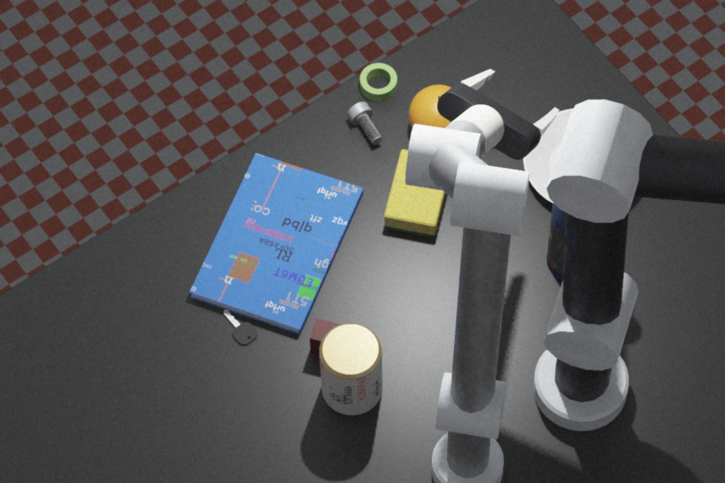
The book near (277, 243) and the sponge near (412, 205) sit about 18cm from each other.
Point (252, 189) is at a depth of 300cm.
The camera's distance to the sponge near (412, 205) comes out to 297cm.
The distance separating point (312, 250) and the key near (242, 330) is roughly 14cm.
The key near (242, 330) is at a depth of 292cm.
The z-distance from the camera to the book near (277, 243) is 297cm.
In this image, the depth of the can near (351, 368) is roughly 277cm.
